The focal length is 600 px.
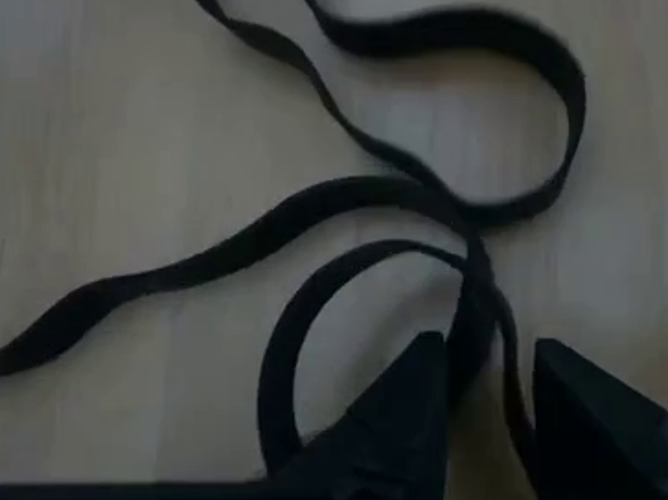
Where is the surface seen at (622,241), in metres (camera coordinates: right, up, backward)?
(0.059, 0.002, -0.114)

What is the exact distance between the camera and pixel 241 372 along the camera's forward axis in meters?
0.132

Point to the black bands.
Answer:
(481, 326)

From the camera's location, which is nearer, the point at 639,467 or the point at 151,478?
the point at 639,467

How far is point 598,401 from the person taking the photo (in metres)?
0.072

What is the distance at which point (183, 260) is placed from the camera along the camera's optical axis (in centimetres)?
14.1

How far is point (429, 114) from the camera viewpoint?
134mm

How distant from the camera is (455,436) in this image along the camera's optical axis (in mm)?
113

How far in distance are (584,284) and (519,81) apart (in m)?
0.047

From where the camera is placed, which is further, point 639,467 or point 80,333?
point 80,333

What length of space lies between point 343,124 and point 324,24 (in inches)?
1.10

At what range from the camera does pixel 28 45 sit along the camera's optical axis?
17.8 centimetres

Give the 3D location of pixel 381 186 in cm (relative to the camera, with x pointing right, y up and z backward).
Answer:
(1.1, 1.3, -12.8)

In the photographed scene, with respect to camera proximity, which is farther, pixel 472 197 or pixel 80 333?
pixel 80 333

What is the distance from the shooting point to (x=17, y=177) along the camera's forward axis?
16.9 cm

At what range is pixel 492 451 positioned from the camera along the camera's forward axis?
0.358 ft

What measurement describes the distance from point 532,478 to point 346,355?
44mm

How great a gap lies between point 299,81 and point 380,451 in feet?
0.332
